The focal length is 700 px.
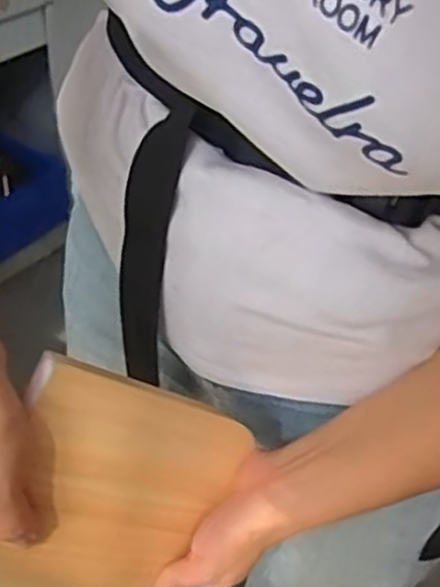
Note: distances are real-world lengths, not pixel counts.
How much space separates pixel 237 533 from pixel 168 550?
5.7cm

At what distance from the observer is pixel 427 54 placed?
0.177 meters

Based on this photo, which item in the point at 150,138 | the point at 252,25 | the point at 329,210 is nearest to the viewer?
the point at 252,25

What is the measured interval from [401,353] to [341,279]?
0.159 feet

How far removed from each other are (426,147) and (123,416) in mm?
197

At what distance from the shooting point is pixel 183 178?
1.066 ft

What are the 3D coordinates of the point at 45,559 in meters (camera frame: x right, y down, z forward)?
(-0.090, 0.136, 0.340)

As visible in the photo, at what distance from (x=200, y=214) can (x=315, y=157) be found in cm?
10.0

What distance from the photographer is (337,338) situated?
333 millimetres

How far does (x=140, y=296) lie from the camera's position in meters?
0.376

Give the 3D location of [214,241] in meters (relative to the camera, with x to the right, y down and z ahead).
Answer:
(-0.002, -0.021, 0.328)

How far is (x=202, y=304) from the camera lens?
1.134ft

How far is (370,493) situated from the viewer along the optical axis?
330 millimetres

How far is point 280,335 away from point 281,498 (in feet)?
0.278

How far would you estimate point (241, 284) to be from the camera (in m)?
0.332

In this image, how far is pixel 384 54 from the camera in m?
0.182

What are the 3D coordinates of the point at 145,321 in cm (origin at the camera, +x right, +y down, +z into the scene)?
(-4.0, 1.7, 38.0)

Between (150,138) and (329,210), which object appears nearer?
(329,210)

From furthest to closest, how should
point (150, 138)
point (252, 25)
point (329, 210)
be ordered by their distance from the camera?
point (150, 138)
point (329, 210)
point (252, 25)

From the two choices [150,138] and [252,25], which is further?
[150,138]

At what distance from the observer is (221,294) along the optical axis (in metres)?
0.339

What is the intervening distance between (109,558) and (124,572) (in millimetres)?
17

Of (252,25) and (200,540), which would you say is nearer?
(252,25)
